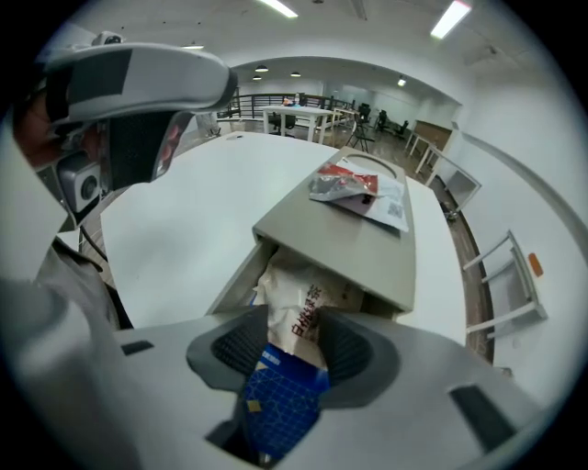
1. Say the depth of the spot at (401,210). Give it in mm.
About 98 millimeters.
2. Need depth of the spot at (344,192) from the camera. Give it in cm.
About 10.2 centimeters.
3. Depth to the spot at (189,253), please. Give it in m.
About 0.149 meters.
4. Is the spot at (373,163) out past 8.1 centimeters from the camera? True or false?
True.
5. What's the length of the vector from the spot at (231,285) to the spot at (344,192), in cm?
About 10.6 centimeters.
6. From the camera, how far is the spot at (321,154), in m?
About 0.349 meters.
